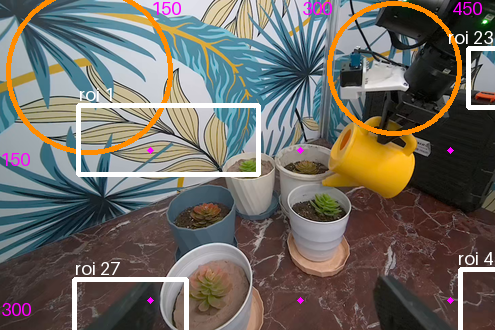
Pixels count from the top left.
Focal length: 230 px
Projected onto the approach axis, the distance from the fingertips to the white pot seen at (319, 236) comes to 26 centimetres.
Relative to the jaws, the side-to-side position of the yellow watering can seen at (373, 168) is 19 centimetres right.
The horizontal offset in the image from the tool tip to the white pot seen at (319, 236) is 10 centimetres right.
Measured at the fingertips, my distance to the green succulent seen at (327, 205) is 41 centimetres.
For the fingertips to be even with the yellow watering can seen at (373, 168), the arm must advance 28 centimetres.
